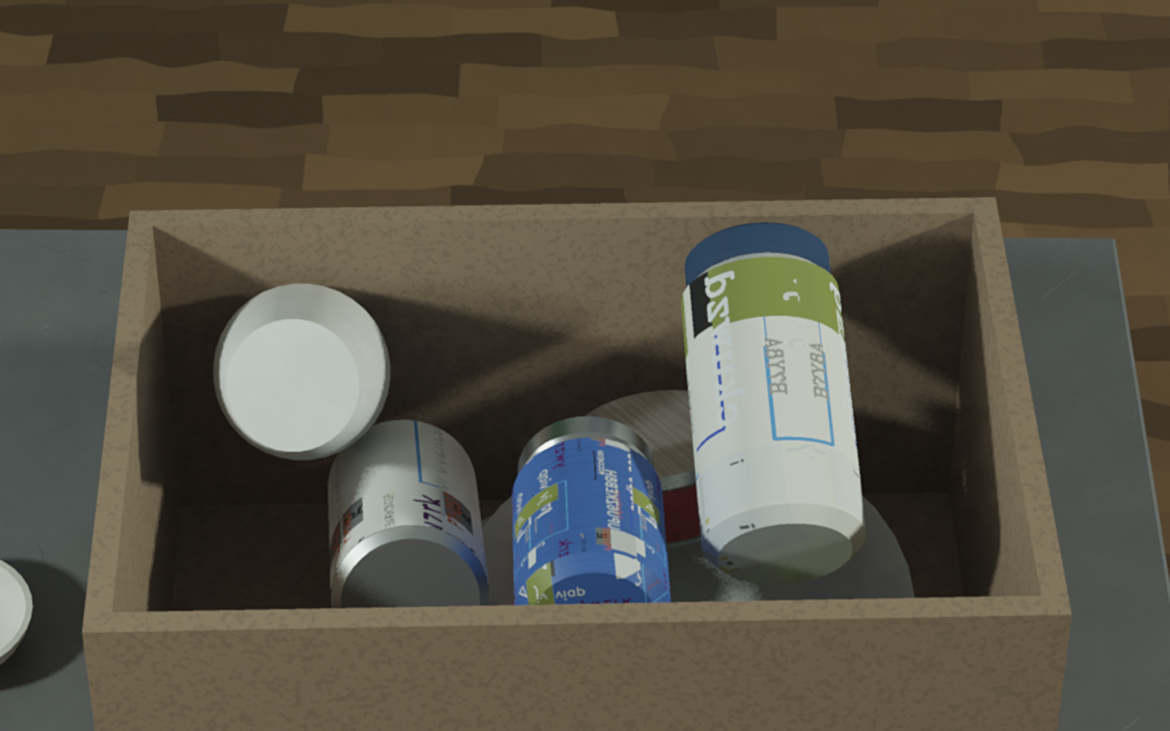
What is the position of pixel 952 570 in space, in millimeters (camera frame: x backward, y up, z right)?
(-1632, -94, 168)

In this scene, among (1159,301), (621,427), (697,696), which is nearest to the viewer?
(697,696)

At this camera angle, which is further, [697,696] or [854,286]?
[854,286]

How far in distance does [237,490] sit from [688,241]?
0.828 ft

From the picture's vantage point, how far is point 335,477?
1565mm

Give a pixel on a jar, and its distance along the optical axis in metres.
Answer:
(589, 517), 1.434 metres

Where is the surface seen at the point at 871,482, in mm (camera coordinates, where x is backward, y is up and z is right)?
(-1666, -54, 134)

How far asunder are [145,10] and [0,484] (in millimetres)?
1906

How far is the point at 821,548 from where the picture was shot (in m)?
1.460

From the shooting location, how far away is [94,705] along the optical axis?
4.569ft

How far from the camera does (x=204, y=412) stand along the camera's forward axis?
1.627 metres

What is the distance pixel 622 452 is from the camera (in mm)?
1474

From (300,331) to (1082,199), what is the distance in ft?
6.360

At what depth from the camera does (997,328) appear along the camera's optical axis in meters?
1.503

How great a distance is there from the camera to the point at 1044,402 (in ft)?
5.667

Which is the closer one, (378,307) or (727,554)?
(727,554)

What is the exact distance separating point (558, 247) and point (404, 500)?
0.474 feet

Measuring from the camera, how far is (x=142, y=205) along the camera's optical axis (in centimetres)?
330.2
